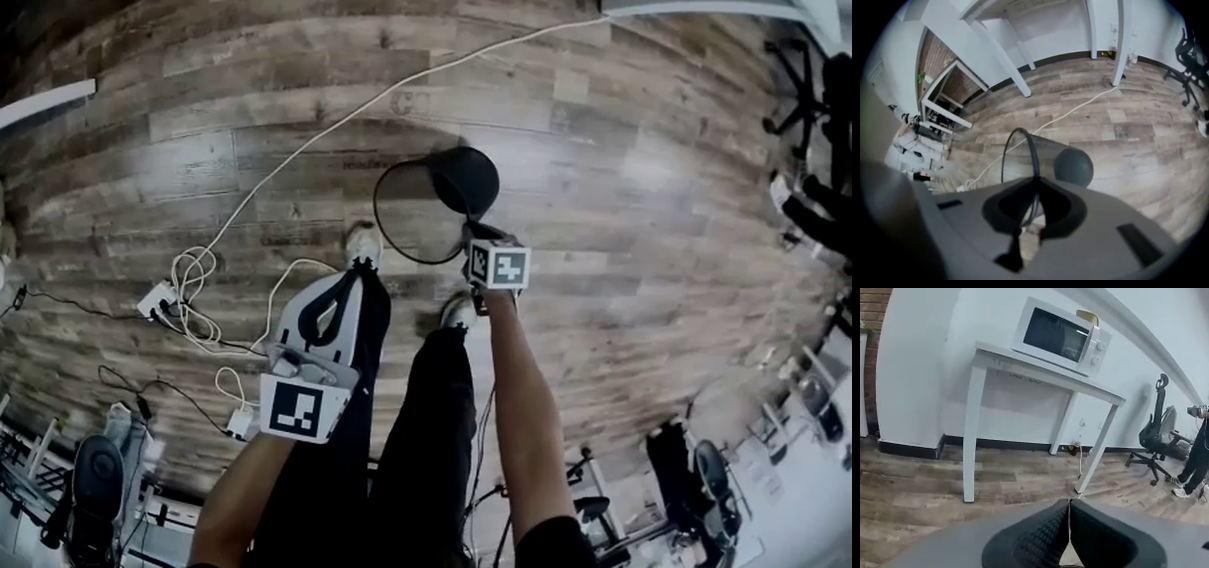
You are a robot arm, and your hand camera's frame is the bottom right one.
1. Say the depth of the microwave seen at (1054, 340). Answer in a sentence.
That's 60.6 cm.
2. Does the spot at pixel (975, 324) fall at a range of less than 140 cm from the camera? (yes/no)
Yes
3. How far would I have to move to get from the microwave seen at (1054, 340) to the spot at pixel (1060, 411) in a straight line? Answer in a sentence.
That's roughly 78.8 cm.
4. How far off is the spot at pixel (1113, 420) from the spot at pixel (1172, 339)? Tell me briefly.
roughly 162.8 cm
